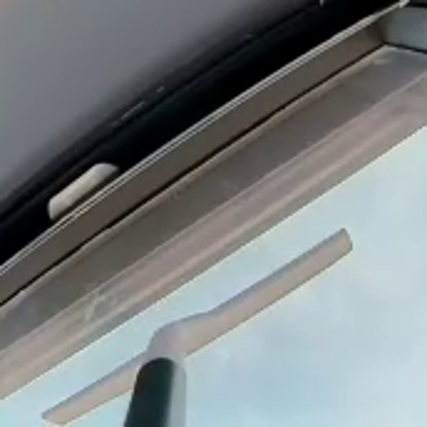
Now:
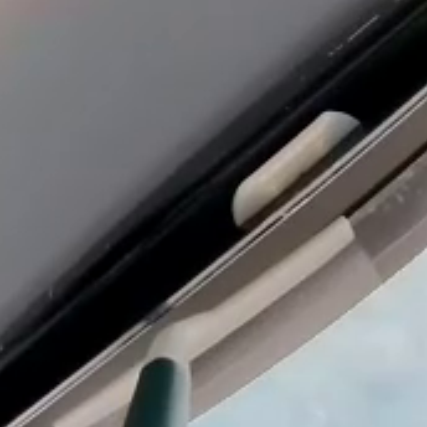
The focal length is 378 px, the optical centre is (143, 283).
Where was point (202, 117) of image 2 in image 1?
[54, 131]
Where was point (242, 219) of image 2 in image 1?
[49, 212]
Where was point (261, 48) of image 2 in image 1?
[96, 88]
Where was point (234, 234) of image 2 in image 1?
[47, 218]
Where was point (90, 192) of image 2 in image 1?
out of view
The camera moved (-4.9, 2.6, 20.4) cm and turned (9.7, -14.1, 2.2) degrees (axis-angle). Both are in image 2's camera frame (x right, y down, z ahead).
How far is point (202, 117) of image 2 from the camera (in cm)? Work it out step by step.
Match in image 1: (54, 131)
Lens distortion: too large to triangulate
Depth by eye ≈ 30.0 cm
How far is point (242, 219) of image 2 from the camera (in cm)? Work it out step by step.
Match in image 1: (49, 212)
Lens distortion: small
Corrected for the turn = (49, 212) rotated by (-9.7, 14.1, -2.2) degrees = (143, 280)
Parallax in x = 143 - 242 = -99 px
Pixels from centre = 143 - 143 = 0 px
Depth = (focal length × move right - pixels from centre × move ahead) / parallax = (378 × (-4.9) - 0 × 20.4) / (-99) = (-1852.2 - 0) / (-99) = -1852.2 / (-99) = 18.7 cm
